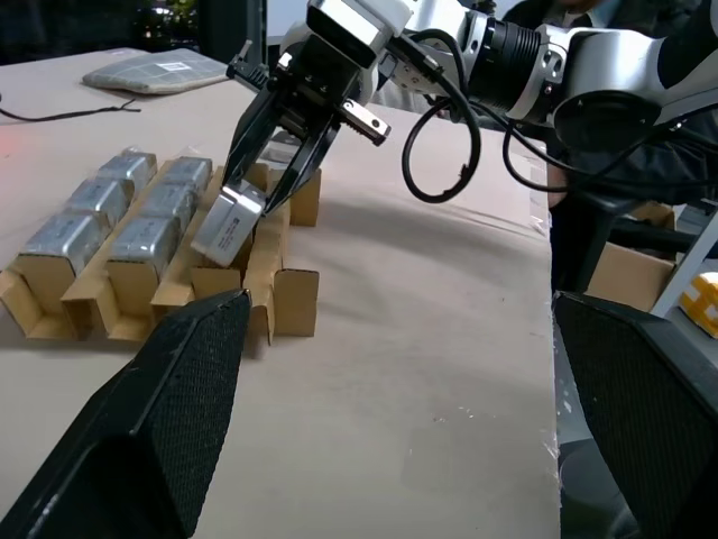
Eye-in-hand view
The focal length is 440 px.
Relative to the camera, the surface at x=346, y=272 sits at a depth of 33.2cm.
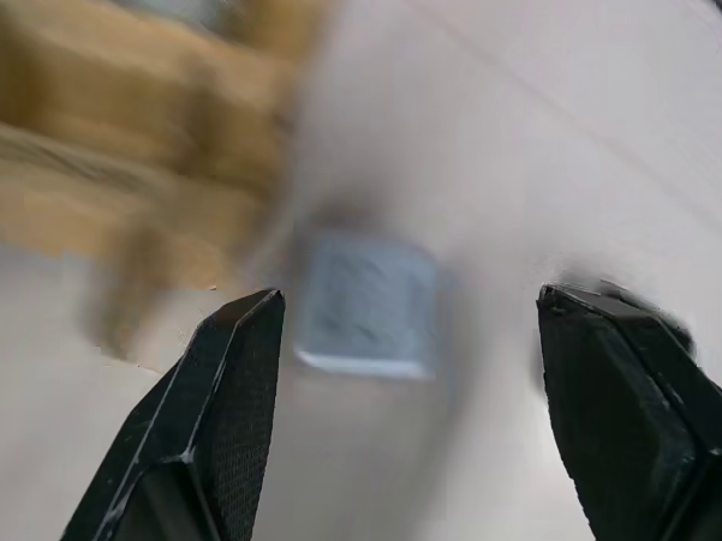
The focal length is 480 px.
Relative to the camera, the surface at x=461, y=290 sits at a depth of 16.5cm.
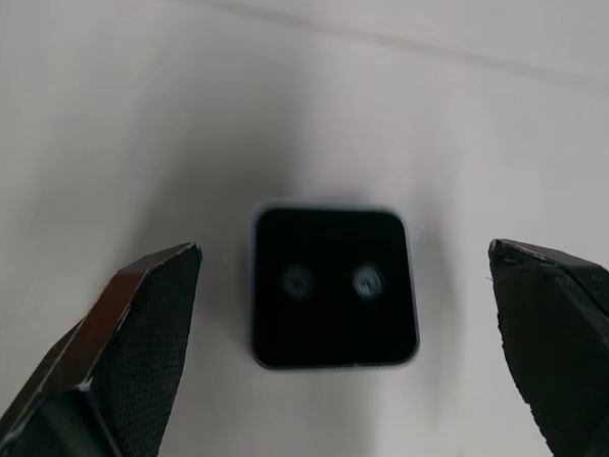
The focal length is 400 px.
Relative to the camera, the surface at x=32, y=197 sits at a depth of 11.4cm.
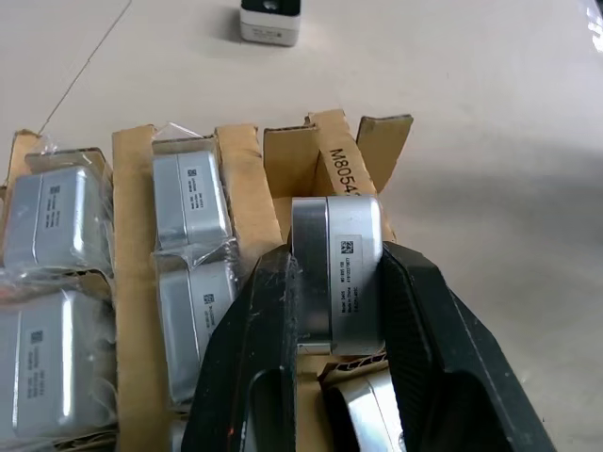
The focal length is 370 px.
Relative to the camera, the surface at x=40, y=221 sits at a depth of 12.8cm.
